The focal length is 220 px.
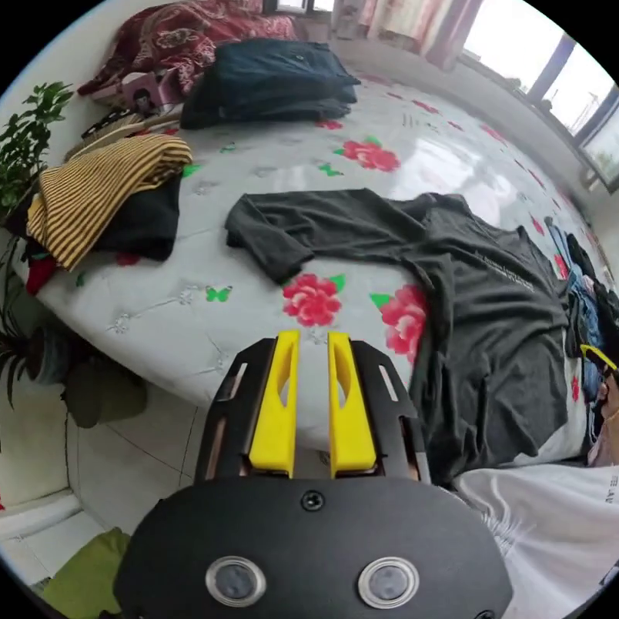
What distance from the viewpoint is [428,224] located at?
0.340 meters

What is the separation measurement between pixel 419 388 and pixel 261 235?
0.985 ft

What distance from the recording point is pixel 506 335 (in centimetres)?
28.4

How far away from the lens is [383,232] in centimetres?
32.5

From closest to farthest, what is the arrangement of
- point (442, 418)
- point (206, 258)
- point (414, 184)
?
point (442, 418) → point (206, 258) → point (414, 184)

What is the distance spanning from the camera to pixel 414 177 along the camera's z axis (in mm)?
414

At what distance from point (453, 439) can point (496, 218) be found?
0.542 meters

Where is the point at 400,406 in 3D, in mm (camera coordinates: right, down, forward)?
(35, 37, 74)

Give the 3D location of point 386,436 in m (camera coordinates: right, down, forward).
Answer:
(0.026, 0.043, 0.063)

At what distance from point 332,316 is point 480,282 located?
285 mm

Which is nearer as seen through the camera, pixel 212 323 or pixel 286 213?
pixel 212 323

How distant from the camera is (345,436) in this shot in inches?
2.51

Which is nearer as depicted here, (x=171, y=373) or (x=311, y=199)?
(x=171, y=373)

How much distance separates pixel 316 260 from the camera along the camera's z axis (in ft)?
1.020

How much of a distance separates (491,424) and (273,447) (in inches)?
14.20

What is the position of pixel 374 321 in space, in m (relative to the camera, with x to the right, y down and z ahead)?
(0.087, 0.015, 0.282)

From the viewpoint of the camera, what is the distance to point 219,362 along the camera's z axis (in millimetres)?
247

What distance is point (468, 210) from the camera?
38.7cm

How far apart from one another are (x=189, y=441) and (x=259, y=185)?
1.165 m

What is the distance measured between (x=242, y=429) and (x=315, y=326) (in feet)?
0.688

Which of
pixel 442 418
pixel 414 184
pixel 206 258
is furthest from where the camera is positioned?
pixel 414 184

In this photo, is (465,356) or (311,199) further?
(311,199)

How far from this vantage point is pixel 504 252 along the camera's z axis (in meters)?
0.347
